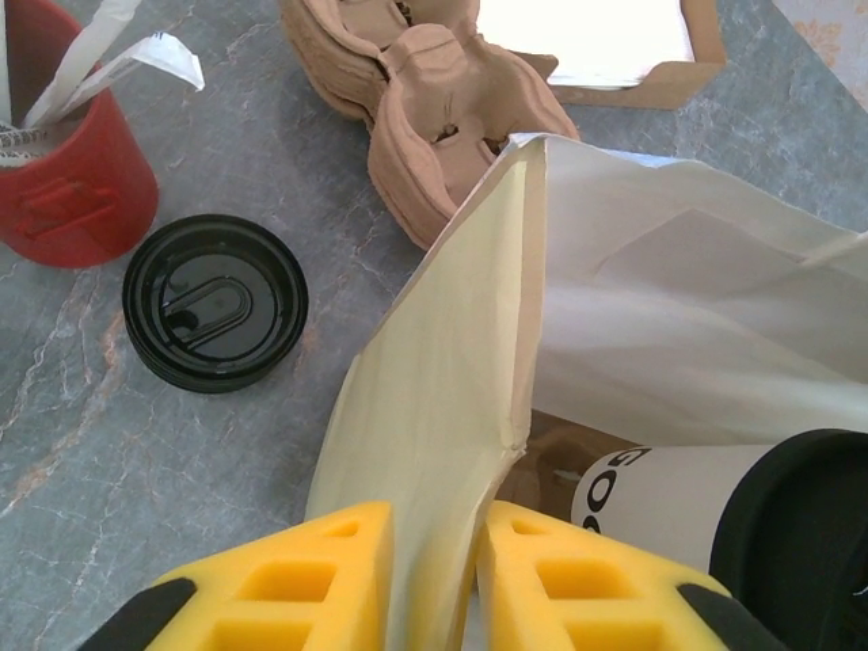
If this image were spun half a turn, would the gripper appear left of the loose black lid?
yes
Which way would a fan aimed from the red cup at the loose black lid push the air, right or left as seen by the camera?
right
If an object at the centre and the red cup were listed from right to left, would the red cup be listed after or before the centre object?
after
